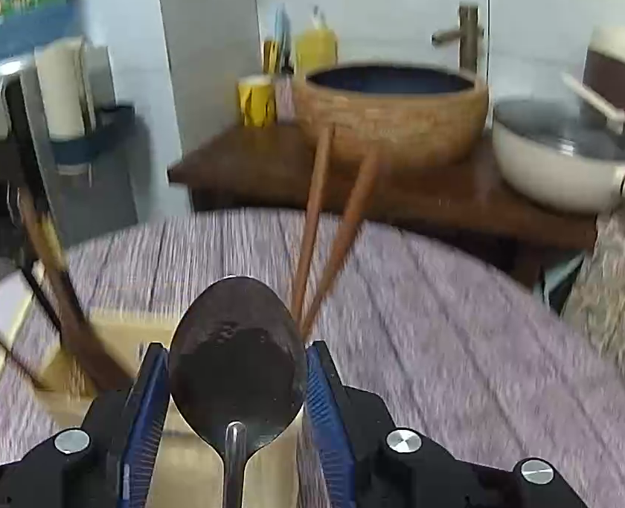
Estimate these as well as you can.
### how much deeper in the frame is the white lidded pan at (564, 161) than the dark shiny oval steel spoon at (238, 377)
about 19.2 inches

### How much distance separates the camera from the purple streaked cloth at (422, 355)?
about 17.3 inches

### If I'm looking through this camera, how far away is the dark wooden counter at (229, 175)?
about 32.2 inches

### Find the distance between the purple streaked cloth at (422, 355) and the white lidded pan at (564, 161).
about 15.2 inches

